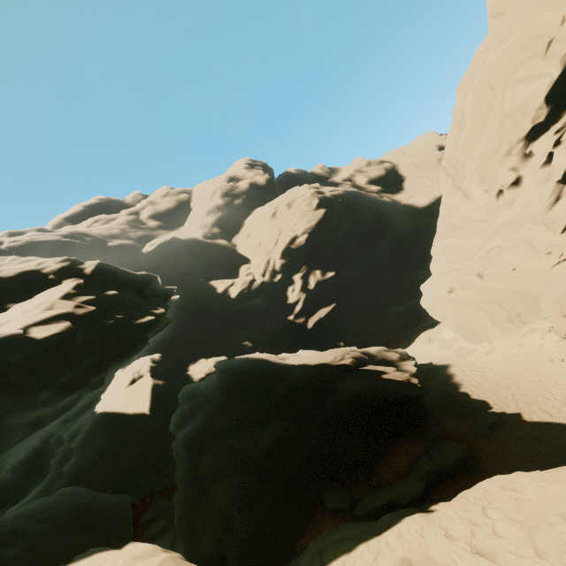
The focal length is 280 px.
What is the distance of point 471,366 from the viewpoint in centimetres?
2378

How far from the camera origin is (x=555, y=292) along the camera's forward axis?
17.9m

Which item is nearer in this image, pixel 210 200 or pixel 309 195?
pixel 309 195

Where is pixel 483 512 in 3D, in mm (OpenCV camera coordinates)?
(4125, 4726, 5828)

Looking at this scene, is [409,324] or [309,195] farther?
[309,195]

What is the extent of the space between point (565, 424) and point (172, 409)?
3710 centimetres

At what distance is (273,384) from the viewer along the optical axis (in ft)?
66.3

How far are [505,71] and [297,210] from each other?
4182 centimetres

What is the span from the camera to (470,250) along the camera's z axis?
28.1m

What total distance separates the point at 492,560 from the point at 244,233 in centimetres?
6658

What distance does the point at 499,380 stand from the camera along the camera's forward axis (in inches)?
776

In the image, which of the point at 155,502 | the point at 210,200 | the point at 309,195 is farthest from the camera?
the point at 210,200

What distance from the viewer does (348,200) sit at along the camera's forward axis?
63688 mm

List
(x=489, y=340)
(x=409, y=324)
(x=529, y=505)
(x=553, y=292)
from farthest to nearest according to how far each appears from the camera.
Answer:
(x=409, y=324)
(x=489, y=340)
(x=553, y=292)
(x=529, y=505)

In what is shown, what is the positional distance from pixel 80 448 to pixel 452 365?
1632 inches

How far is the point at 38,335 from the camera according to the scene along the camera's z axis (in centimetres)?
945

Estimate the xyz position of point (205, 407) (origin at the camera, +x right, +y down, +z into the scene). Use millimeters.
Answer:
(-5764, 9255, 21078)

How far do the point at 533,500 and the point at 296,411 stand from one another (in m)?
13.6

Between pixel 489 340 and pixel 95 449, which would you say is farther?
pixel 95 449

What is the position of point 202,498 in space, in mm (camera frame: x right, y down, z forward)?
(-4709, 12532, 16469)

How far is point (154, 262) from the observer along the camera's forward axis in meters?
64.6

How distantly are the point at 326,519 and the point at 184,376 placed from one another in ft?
104

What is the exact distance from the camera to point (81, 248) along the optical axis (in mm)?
61406
